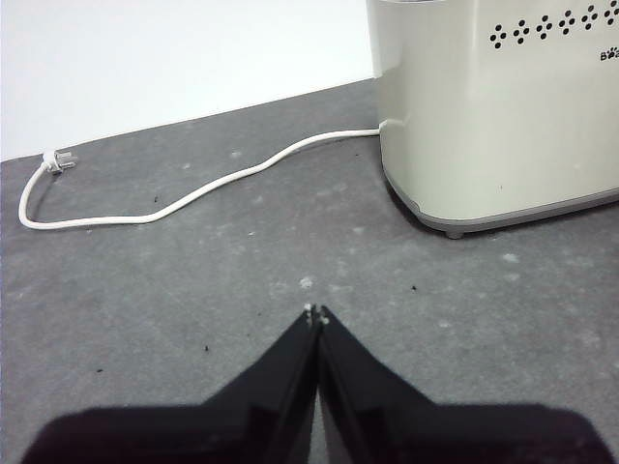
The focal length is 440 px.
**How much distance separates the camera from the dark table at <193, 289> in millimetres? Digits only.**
348

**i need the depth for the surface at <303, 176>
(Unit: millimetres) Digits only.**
481

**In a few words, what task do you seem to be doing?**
Unclear; perhaps reaching for the cord or appliance

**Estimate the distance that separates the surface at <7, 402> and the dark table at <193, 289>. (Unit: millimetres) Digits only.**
138

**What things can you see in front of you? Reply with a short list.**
Cream-coloured appliance, white cord with plug, dark grey surface, dark gripper

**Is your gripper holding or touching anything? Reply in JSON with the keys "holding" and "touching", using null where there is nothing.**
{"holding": null, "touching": null}

